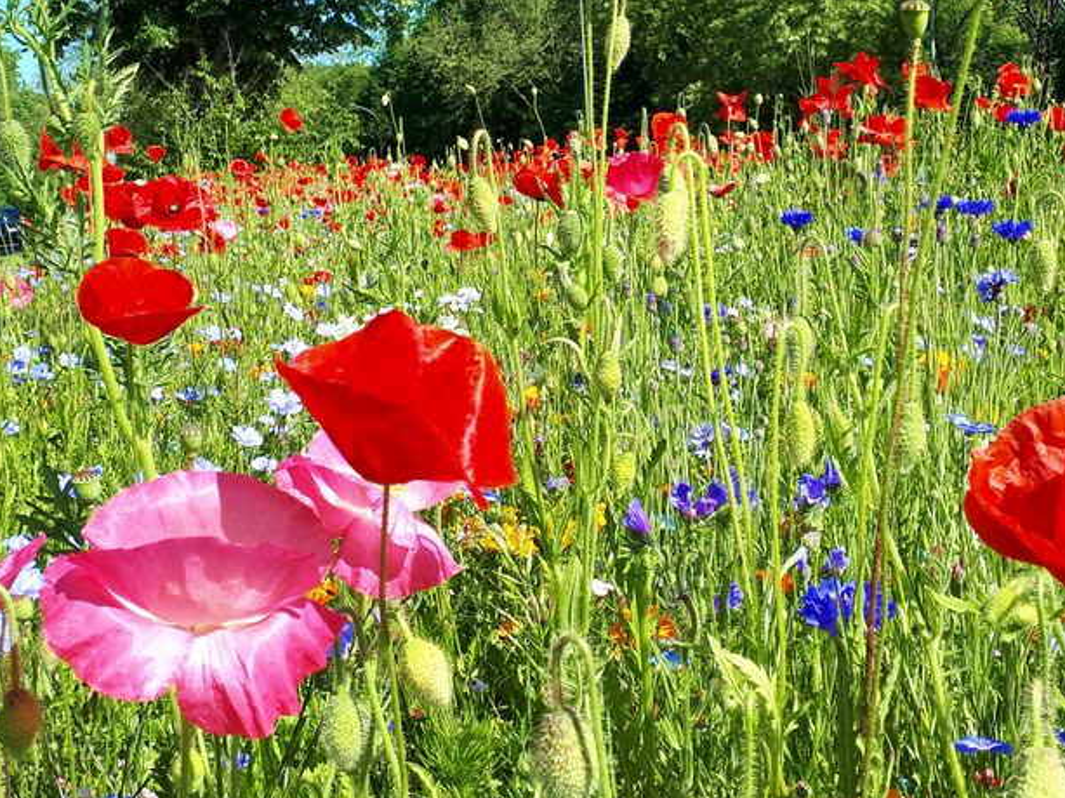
### What's the depth of the pink poppy at 197,598 in this frame? (Unit: millimeters) Tell me briefly.
Estimated at 279 millimetres.

### Give your best guess for how wide the pink poppy at 197,598 is. (Unit: millimeters) Tell me briefly.
Approximately 65 millimetres.

